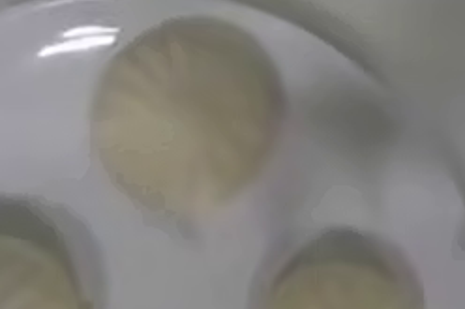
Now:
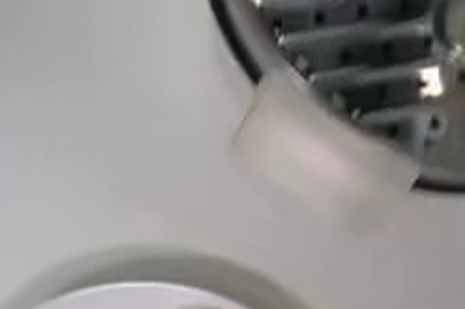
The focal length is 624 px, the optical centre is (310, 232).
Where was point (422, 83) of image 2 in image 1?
out of view
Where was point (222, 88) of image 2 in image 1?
out of view
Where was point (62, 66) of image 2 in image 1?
out of view
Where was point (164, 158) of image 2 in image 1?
out of view
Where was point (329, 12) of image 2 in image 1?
out of view
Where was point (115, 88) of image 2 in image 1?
out of view
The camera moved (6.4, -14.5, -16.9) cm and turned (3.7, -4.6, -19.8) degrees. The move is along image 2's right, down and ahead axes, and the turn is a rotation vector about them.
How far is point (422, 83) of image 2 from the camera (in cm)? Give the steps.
Match in image 1: out of view, so can't triangulate
Estimated depth ≈ 35.1 cm
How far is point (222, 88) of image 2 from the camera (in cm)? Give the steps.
Match in image 1: out of view, so can't triangulate
Estimated depth ≈ 47.9 cm
